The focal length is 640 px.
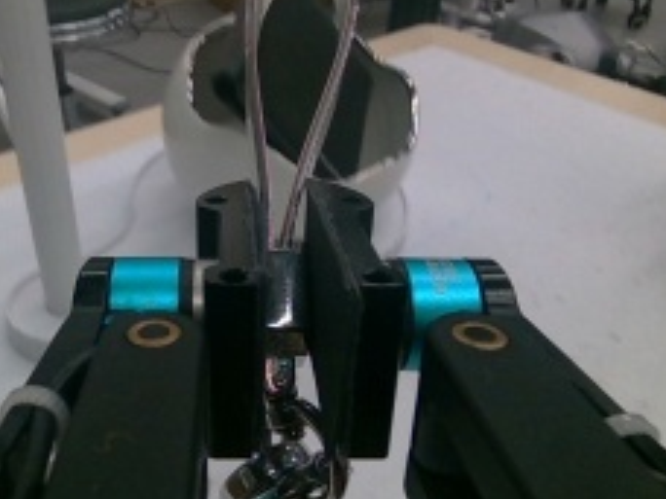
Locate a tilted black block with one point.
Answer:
(319,68)

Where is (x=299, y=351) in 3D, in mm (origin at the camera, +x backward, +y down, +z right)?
(-101, 16, -6)

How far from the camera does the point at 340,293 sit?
0.285ft

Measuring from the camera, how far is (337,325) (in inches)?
3.46

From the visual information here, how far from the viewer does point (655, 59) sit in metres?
2.53

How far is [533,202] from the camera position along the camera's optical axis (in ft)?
1.45

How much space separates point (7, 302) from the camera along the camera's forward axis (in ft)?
0.93

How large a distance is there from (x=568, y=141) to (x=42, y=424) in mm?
512

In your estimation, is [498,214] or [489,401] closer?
[489,401]

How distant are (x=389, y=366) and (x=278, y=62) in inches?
9.00

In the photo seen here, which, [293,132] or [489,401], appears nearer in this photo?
[489,401]

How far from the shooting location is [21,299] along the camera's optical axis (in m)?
0.29

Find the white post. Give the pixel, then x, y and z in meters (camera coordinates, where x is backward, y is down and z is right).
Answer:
[27,100], at (-0.219, -0.055, -0.113)

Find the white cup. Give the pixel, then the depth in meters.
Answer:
(194, 100), 0.297 meters

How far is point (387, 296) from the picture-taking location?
82 mm

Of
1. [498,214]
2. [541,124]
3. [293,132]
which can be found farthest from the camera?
[541,124]

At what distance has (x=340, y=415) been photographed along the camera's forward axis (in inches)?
3.45

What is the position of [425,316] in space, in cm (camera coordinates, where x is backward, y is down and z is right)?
(-8.6, 0.9, 1.1)

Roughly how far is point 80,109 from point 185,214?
5.352 ft

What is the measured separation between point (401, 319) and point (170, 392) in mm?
33
